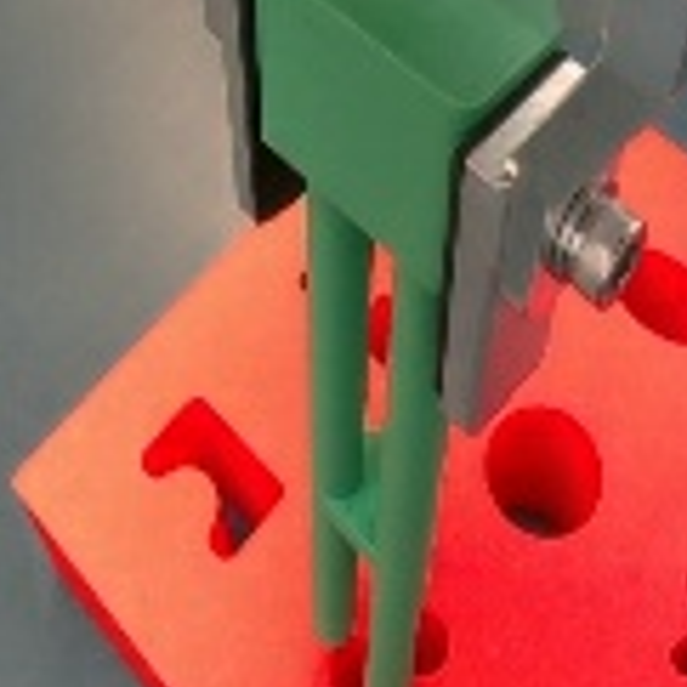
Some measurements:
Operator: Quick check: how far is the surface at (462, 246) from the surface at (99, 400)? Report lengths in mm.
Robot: 193 mm.
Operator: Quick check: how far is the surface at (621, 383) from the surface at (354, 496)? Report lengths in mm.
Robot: 124 mm.
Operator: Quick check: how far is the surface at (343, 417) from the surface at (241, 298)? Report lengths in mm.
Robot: 131 mm.
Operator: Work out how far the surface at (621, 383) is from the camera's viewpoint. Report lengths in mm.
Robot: 283 mm.
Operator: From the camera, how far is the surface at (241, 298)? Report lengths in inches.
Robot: 12.0 in.
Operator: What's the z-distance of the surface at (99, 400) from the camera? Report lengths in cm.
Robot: 28.7 cm.
